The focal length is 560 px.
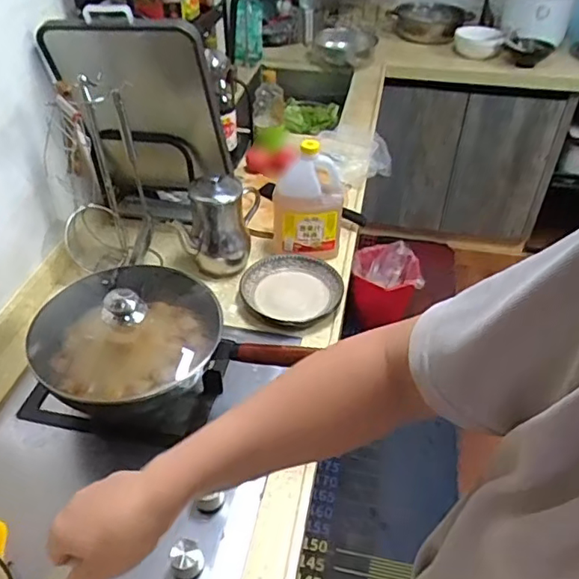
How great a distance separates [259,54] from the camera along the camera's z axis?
89.93 inches

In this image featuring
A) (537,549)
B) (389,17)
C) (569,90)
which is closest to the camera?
(537,549)

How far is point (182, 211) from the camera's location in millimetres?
1267

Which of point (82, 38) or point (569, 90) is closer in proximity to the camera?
point (82, 38)

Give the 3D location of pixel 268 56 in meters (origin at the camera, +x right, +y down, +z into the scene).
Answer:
(-0.084, -0.954, 2.311)

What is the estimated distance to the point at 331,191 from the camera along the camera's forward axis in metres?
1.120

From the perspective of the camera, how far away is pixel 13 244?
1046mm

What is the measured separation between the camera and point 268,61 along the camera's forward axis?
2.315 m

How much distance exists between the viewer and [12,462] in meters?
0.840

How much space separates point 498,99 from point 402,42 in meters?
0.557

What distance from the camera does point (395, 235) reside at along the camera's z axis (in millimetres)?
2576

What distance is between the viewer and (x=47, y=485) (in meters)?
0.837

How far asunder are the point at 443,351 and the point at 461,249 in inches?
85.75

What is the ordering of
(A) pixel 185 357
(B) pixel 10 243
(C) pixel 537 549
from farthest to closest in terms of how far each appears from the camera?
1. (B) pixel 10 243
2. (A) pixel 185 357
3. (C) pixel 537 549

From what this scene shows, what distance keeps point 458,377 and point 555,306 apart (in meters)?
0.088

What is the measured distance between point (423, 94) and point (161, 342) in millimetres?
1599

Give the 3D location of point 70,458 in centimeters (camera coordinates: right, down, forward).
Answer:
(-33.0, 25.5, 85.1)

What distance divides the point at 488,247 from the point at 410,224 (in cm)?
35.9

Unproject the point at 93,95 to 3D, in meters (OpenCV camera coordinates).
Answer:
(-0.320, -0.317, 0.922)

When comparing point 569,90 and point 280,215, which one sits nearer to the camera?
point 280,215

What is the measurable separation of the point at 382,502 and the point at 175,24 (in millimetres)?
1297

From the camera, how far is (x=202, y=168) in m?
1.237

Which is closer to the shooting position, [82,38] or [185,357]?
[185,357]
